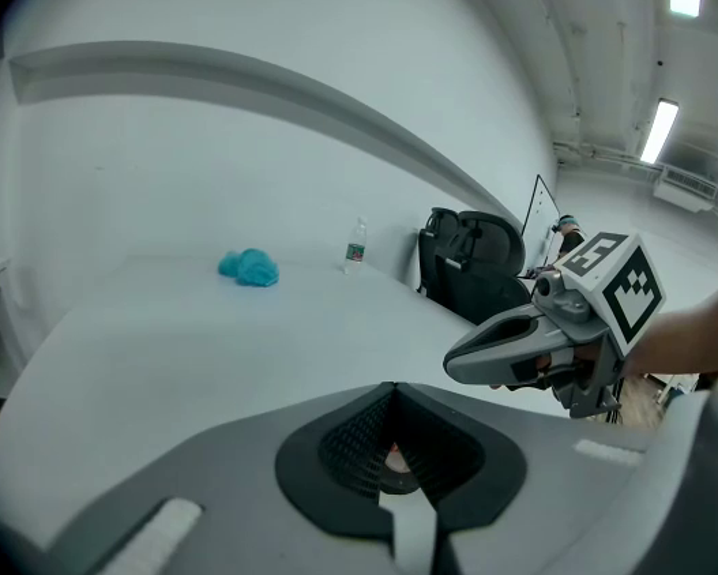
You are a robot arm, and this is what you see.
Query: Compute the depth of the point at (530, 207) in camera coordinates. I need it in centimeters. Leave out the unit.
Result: 121.6
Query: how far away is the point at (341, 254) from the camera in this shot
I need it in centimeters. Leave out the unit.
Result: 111.5
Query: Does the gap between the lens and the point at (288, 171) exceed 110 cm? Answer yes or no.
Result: No
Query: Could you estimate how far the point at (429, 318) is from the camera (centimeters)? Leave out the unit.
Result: 57.4
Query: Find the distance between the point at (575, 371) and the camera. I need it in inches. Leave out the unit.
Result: 4.0
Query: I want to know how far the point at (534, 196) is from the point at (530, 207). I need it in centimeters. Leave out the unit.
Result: 10.4
